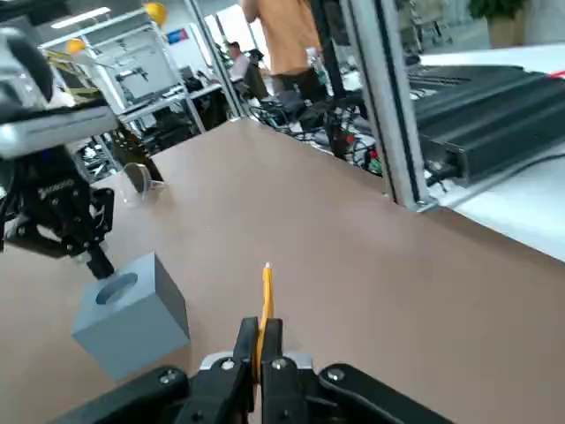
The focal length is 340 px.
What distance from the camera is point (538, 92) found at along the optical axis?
52.8cm

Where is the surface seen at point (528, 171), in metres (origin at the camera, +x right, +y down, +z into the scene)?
(0.320, -0.055, 0.443)

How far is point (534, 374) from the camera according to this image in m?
0.24

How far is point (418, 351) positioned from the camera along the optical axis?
0.28 metres

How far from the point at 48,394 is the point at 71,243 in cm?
18.1

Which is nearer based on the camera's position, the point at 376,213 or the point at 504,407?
the point at 504,407

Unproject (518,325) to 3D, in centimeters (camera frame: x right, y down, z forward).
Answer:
(18.7, 8.9, 26.9)

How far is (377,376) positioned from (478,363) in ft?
0.25

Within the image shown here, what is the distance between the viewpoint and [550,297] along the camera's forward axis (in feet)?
0.92

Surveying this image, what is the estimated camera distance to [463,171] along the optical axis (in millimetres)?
464

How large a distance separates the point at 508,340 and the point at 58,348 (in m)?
0.53

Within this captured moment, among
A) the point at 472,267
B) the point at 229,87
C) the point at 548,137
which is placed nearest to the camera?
the point at 472,267

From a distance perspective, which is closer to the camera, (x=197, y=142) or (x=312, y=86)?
(x=312, y=86)

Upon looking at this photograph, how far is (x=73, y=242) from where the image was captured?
0.38m

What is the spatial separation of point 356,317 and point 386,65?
0.882 ft

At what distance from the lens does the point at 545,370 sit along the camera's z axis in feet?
0.77

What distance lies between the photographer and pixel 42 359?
1.494 feet

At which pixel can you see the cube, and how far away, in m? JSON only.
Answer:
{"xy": [131, 314], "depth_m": 0.342}
